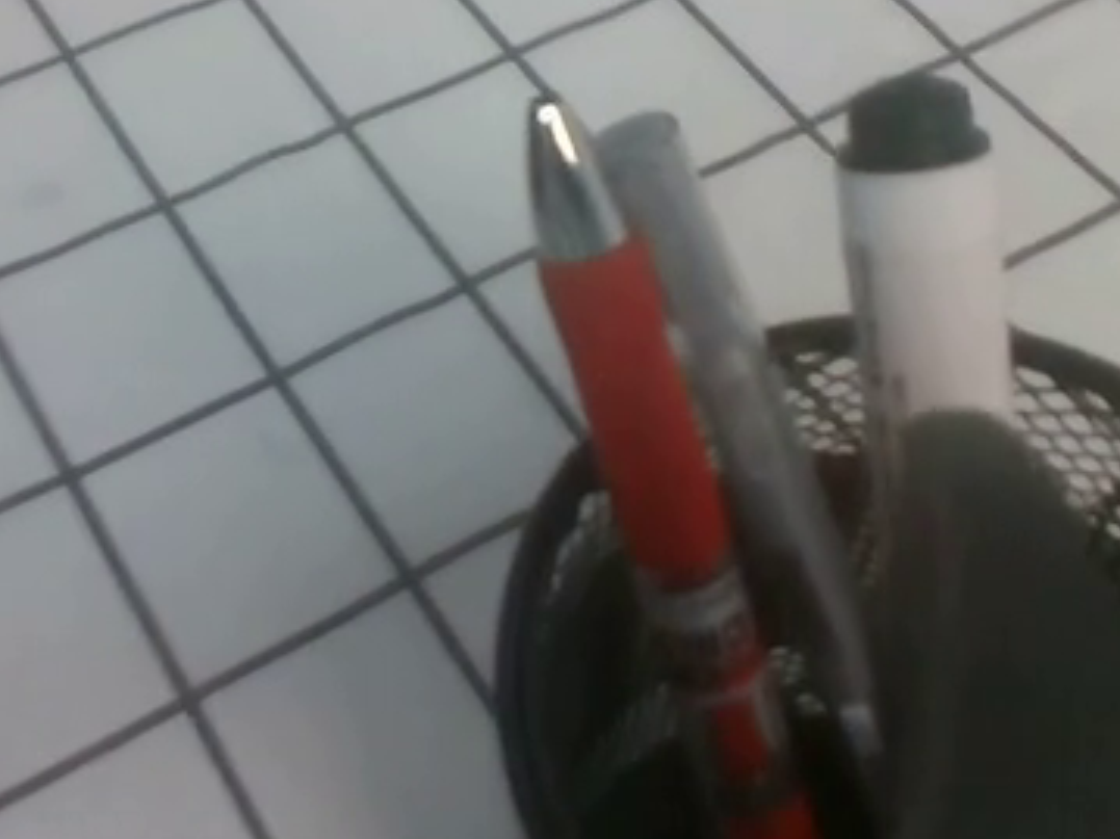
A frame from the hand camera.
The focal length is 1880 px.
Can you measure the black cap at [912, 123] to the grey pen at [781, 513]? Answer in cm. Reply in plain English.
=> It's about 5.2 cm.
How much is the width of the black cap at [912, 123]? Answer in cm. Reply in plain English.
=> roughly 1.3 cm
